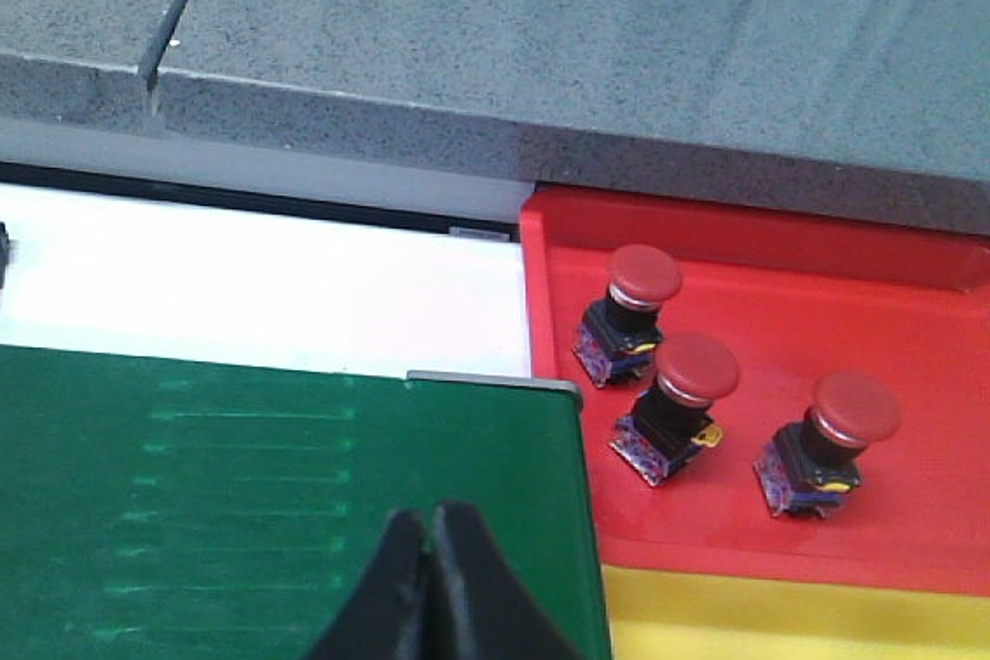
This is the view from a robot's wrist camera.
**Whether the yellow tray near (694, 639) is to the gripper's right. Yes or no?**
yes

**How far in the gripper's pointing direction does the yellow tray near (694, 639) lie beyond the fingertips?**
The yellow tray near (694, 639) is 21.3 centimetres ahead.

